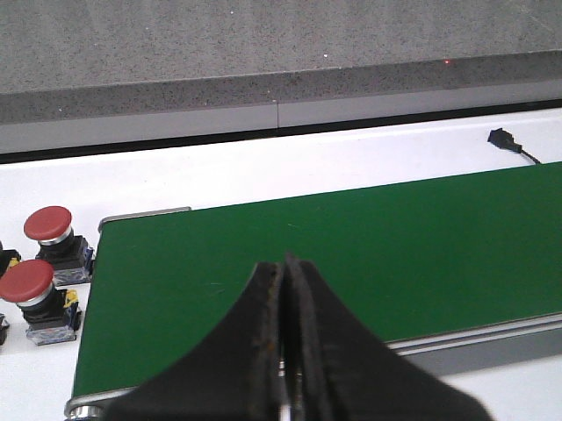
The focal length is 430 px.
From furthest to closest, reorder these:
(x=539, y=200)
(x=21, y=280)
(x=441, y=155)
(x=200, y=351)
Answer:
(x=441, y=155)
(x=539, y=200)
(x=21, y=280)
(x=200, y=351)

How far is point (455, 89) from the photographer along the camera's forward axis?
1.866ft

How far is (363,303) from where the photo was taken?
1.026 ft

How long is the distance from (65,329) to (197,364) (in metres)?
0.34

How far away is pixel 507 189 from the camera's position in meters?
0.40

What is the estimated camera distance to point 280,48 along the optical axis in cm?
55.1

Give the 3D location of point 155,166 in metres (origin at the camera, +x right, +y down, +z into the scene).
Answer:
(-0.156, -0.031, 0.534)

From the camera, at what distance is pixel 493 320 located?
30.2 cm

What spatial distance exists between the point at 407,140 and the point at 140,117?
1.117 feet

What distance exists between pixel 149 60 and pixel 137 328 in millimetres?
350

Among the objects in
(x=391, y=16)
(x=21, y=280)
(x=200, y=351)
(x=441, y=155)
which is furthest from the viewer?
(x=391, y=16)

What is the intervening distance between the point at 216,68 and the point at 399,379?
0.49 m

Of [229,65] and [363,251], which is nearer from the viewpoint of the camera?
[363,251]

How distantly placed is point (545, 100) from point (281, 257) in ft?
1.62

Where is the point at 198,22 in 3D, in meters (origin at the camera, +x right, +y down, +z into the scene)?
(-0.118, -0.240, 0.616)

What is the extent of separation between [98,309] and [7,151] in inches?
13.33

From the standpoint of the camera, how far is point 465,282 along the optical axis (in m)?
0.32

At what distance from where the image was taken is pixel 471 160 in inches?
20.81

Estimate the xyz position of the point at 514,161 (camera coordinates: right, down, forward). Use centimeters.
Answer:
(28.1, -3.5, 52.5)

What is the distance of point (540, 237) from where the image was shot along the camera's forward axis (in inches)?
13.90

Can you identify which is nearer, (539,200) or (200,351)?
(200,351)

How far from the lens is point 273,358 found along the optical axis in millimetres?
73

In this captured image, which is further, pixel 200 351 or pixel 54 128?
pixel 54 128
